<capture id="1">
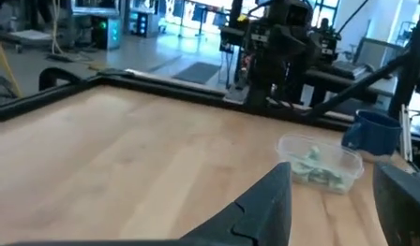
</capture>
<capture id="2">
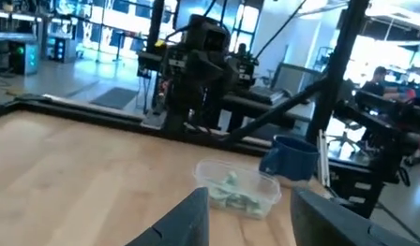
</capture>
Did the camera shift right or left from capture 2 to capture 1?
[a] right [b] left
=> [b]
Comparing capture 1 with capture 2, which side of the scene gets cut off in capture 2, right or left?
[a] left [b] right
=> [a]
